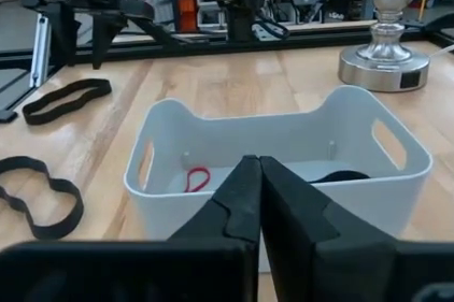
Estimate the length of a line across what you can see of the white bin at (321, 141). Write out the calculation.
Real size: about 19.1 cm
Edge pixels: (128, 164), (430, 160)
Size in pixels = sqrt((430 - 128)^2 + (164 - 160)^2) = 302 px
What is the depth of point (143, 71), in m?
0.585
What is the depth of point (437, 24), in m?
0.617
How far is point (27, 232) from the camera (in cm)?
27.7
